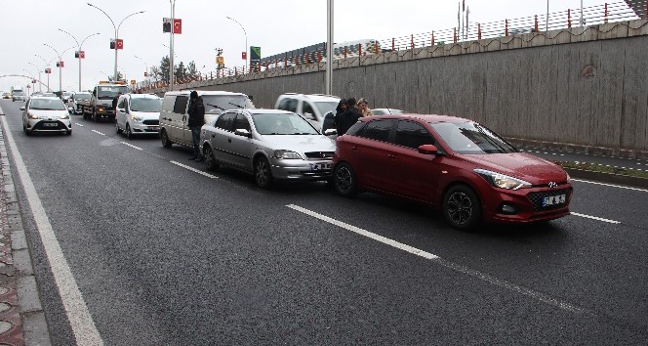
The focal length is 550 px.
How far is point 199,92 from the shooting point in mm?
15836

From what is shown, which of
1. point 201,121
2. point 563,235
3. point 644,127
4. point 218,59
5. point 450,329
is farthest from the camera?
point 218,59

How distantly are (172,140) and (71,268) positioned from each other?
39.6 feet

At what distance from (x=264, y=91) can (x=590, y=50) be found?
1192 inches

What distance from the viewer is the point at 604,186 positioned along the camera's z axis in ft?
38.3

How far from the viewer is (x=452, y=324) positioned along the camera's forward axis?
4.15 metres

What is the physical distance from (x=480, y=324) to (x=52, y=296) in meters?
3.48

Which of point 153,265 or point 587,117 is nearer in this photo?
point 153,265

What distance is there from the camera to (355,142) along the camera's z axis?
930 cm

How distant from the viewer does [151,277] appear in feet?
17.1

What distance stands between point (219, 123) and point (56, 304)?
8.11 m

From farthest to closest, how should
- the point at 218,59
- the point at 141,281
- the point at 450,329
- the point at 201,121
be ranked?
the point at 218,59, the point at 201,121, the point at 141,281, the point at 450,329

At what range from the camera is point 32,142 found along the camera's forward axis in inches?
733

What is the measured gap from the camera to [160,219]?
302 inches

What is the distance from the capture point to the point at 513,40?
23.6 meters

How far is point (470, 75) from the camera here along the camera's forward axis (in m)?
26.1

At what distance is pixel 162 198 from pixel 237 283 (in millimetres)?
4569

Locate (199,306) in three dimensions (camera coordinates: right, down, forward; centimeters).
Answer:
(-101, 108, 450)

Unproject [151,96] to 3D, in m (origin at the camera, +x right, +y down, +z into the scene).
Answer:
(-6.91, -3.07, 22.25)

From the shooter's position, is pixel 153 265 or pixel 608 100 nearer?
pixel 153 265

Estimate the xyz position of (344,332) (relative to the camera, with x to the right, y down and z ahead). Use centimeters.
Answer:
(15, 115, 400)

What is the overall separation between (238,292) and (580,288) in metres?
3.06

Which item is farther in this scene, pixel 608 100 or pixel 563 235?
pixel 608 100
